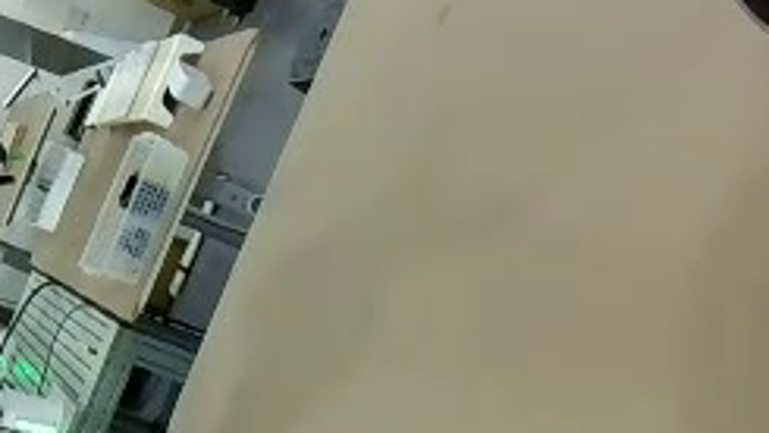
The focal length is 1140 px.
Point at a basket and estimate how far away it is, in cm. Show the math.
Pixel: (136, 221)
Opposite edges: (110, 278), (168, 143)
Size in pixels = sqrt((168 - 110)**2 + (278 - 143)**2) = 147 px
Physical size ~ 33.4 cm
Distance = focal length * physical size / size in pixels = 1140 * 33.4 / 147 = 259.0 cm
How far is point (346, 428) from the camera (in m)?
0.906
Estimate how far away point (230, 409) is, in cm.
112.3
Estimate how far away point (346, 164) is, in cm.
110.5
